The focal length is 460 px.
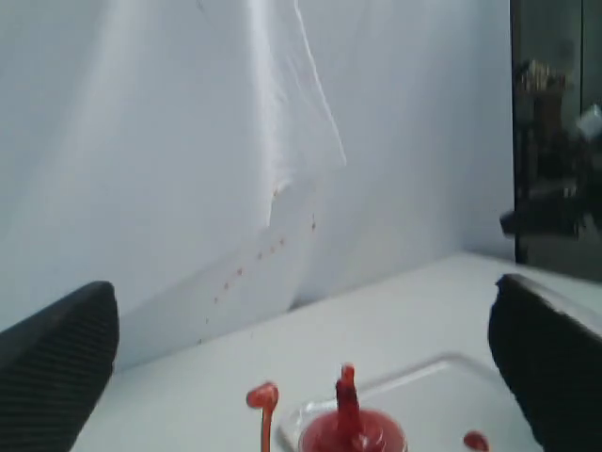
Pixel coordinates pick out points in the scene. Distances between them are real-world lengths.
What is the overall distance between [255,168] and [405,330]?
314 mm

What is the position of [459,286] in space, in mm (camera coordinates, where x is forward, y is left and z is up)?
(791, -272, -139)

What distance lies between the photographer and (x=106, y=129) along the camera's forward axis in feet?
1.738

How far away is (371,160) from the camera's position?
74.5 cm

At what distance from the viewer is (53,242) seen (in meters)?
0.528

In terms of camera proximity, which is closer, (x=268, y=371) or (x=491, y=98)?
(x=268, y=371)

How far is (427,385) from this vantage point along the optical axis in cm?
53.6

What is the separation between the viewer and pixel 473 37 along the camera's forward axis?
2.565 feet

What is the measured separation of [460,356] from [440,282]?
23.8cm

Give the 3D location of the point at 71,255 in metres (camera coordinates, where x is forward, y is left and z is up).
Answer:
(0.540, 0.263, -0.058)

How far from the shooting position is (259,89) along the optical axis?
60.5 centimetres

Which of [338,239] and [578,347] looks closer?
[578,347]

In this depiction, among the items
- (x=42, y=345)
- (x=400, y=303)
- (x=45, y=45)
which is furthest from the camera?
(x=400, y=303)

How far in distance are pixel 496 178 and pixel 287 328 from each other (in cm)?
50.1

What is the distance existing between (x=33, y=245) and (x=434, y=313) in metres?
0.547

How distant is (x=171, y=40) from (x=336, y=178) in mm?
312

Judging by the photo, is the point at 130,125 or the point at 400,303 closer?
the point at 130,125

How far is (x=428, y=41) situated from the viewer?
73.9cm

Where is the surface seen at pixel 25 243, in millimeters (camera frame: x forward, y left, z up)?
(514, 300, -42)

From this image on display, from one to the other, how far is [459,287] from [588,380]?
2.466 ft

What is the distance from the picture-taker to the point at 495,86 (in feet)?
2.739

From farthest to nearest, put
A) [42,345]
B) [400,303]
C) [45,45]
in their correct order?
[400,303] > [45,45] > [42,345]

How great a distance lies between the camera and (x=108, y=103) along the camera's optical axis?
52.5 centimetres
